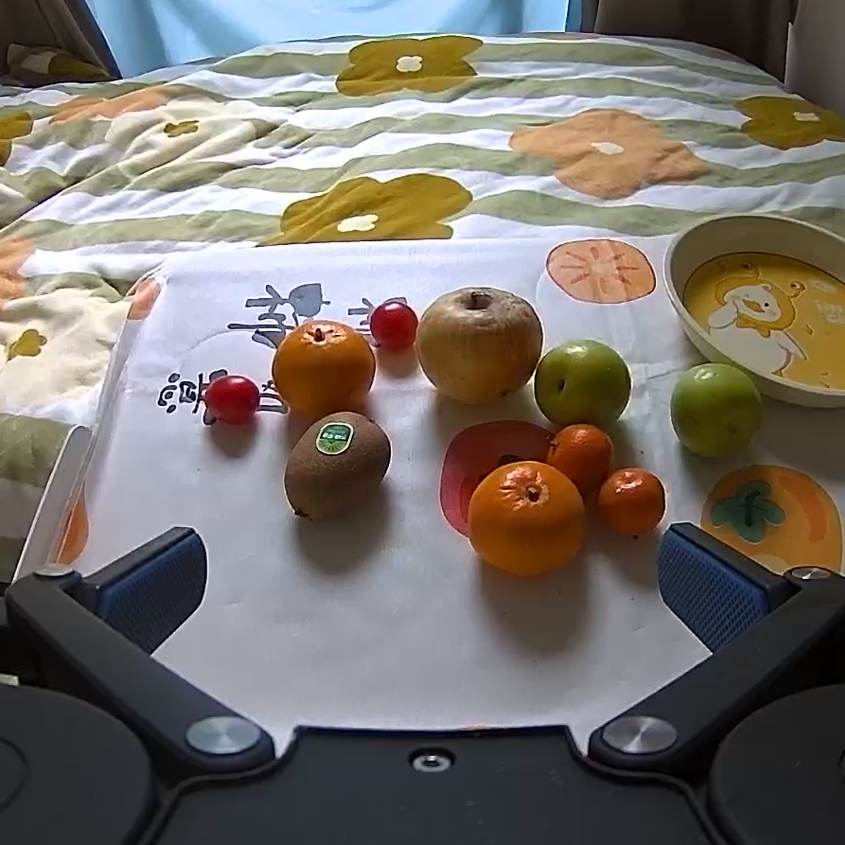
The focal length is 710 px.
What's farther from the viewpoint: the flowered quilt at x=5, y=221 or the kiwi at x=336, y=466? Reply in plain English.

Out of the flowered quilt at x=5, y=221 and the kiwi at x=336, y=466, the one further from the camera is the flowered quilt.

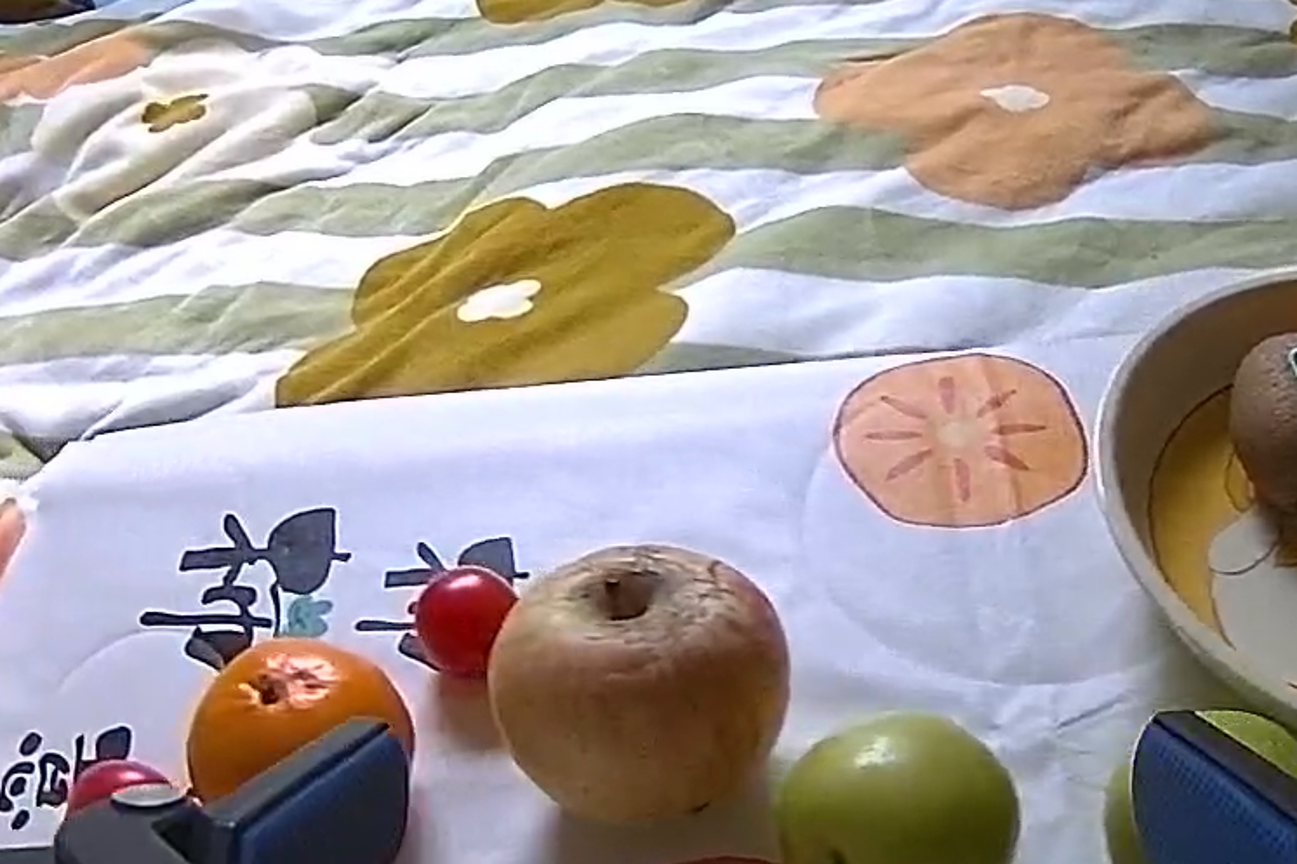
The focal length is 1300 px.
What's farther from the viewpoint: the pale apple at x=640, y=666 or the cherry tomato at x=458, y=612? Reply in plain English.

Out of the pale apple at x=640, y=666 and the cherry tomato at x=458, y=612, the one further from the camera is the cherry tomato.

